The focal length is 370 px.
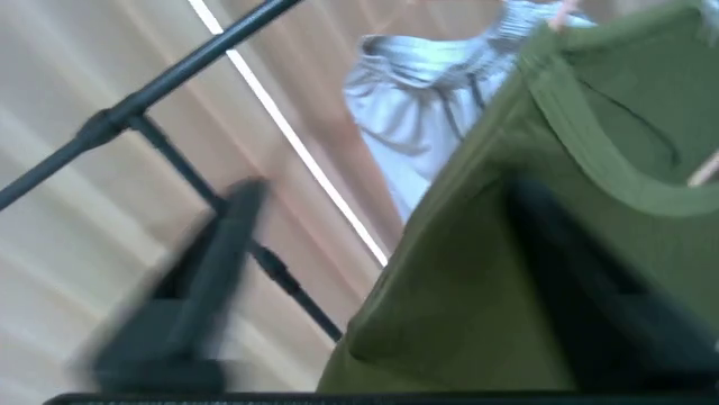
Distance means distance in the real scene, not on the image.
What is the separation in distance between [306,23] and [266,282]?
25.90 inches

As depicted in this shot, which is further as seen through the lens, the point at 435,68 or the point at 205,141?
the point at 205,141

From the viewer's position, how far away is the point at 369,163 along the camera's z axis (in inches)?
35.54

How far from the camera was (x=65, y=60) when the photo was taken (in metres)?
0.632

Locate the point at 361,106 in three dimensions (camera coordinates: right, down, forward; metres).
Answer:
(0.008, -0.160, 0.605)

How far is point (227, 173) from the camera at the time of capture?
2.712ft

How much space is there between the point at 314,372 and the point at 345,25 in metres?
1.049

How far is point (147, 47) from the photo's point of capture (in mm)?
665

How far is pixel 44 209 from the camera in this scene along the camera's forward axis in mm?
780

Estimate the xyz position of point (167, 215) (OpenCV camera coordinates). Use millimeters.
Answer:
(-435, 26, 846)

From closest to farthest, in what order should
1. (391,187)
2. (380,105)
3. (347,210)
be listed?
1. (380,105)
2. (391,187)
3. (347,210)

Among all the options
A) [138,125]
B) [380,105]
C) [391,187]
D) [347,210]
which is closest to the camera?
[138,125]

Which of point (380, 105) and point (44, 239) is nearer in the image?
point (380, 105)

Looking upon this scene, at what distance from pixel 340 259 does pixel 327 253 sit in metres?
0.040

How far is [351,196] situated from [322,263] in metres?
0.249

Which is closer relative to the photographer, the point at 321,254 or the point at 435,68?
the point at 435,68

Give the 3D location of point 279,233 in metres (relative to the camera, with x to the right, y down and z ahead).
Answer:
(-0.195, 0.074, 0.931)

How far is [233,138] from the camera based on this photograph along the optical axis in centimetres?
80.1

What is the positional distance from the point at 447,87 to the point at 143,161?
66.1cm

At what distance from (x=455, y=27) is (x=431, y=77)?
354 millimetres

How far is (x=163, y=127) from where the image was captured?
733mm

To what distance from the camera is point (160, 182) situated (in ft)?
2.684

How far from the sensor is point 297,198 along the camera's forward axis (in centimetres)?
88.7
